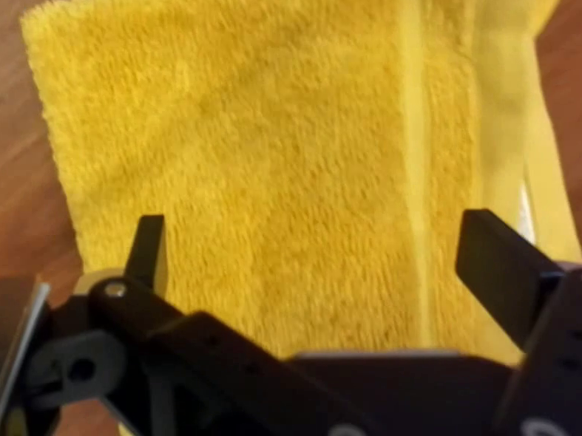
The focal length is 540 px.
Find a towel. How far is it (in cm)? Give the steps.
Pixel: (291, 97)
Opposite edges: (51, 142), (552, 132)
Size in pixels = √((552 − 51)² + (142 − 132)²) = 501 px
True size ≈ 17.1 cm
Distance from the camera = focal length × true size ÷ size in pixels = 540 × 17.1 ÷ 501 = 18.4 cm
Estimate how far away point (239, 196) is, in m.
0.178
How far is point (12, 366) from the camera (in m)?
0.090
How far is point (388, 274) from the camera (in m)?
0.180
